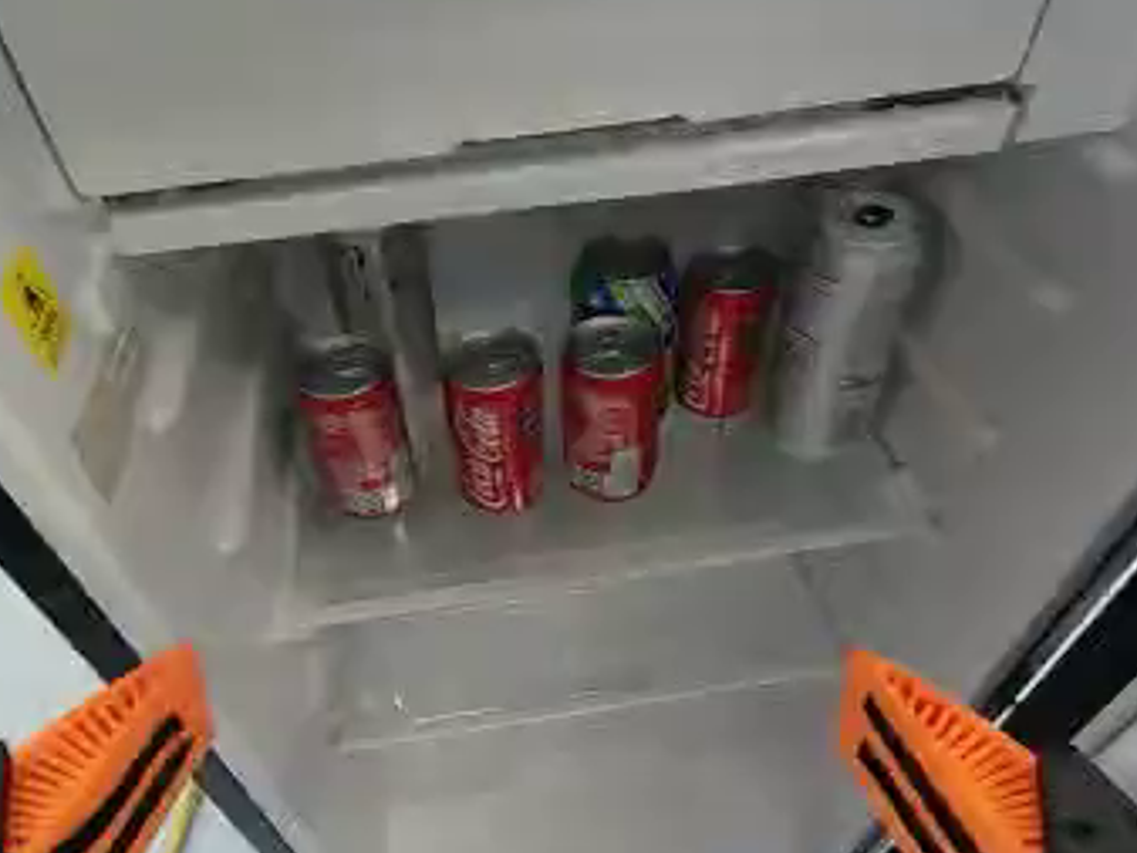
[request] To move the tall silver can at (x=851, y=284) onto the spot of the dark can at (x=612, y=352) by the shortest path, which way does it go in the image, right or left?
[reply] left
[request] After turning the image a quarter turn clockwise, would the tall silver can at (x=851, y=284) sit above or below the dark can at (x=612, y=352)?
[reply] below
[request] I want a half-size crop that excludes the fridge at (x=21, y=32). Which half do I discard, left or right?
[reply] left
